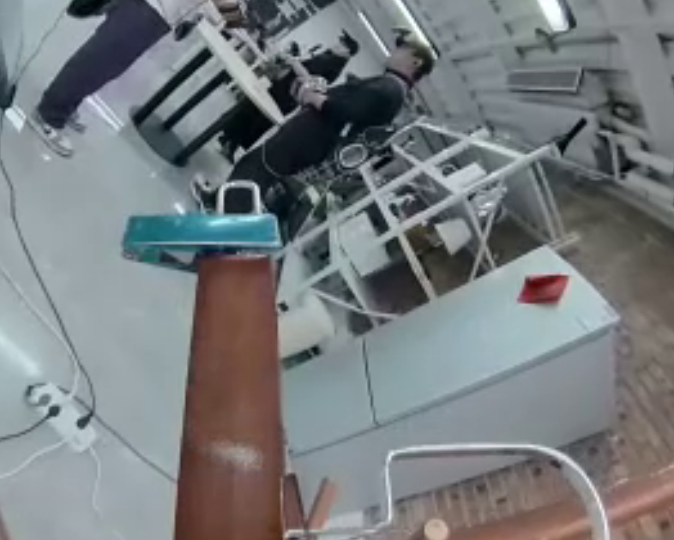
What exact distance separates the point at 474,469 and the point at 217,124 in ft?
8.177

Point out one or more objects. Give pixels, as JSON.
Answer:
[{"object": "hanger", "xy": [230, 420]}]

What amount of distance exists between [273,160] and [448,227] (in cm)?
115.5

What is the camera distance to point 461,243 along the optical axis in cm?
249.7

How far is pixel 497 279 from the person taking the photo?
154.0 centimetres

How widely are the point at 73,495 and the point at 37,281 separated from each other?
0.723 metres

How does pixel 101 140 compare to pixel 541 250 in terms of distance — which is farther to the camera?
pixel 101 140

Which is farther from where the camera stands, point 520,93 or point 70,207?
point 520,93

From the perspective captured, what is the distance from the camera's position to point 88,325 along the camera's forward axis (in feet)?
3.826

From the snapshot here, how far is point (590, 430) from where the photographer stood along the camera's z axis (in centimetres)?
136.8

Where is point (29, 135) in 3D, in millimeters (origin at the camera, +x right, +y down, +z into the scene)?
(-1278, -681, 1397)

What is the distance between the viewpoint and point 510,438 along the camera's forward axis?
135.9cm

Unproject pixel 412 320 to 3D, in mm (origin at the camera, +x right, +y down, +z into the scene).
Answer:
(309, 194, 1608)

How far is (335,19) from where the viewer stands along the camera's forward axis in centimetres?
532.9

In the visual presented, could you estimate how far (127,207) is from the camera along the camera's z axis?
1.789 m

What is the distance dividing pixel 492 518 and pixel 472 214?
1633 mm

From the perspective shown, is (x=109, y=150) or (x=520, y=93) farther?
(x=520, y=93)

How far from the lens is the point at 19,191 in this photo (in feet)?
3.884
